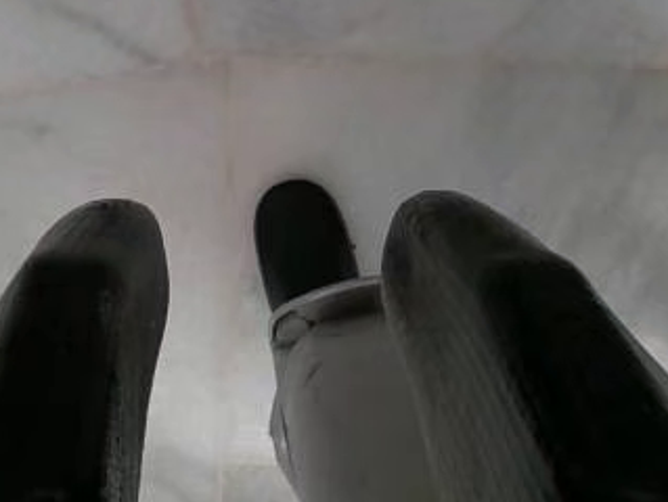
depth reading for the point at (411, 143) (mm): 663
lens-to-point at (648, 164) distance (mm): 671
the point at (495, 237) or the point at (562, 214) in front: point at (495, 237)
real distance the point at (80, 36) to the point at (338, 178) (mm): 231
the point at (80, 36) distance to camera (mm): 643
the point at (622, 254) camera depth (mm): 678
